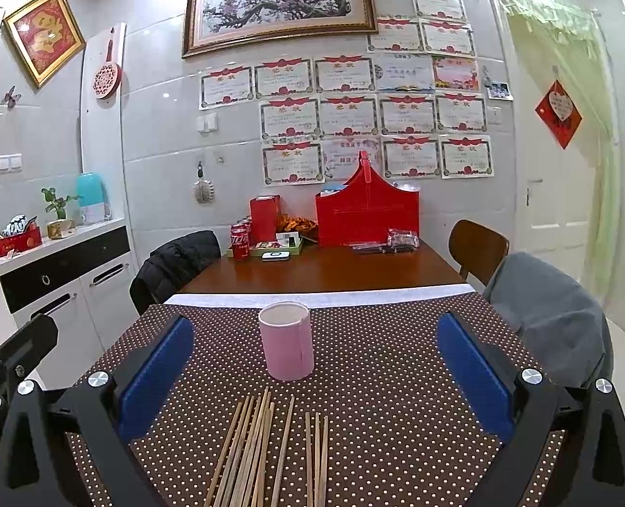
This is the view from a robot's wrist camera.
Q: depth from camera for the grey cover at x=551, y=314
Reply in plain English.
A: Somewhere near 478 mm.
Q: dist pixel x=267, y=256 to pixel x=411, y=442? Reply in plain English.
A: They're about 863 mm apart.
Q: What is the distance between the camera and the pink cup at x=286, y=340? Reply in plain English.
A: It's 437 mm away.
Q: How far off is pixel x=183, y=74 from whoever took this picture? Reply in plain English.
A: Its depth is about 1212 mm.
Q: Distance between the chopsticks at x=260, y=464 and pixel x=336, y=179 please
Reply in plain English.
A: Looks like 1192 mm.
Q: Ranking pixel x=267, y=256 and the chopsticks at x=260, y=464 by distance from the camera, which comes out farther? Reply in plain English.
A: Probably pixel x=267, y=256.
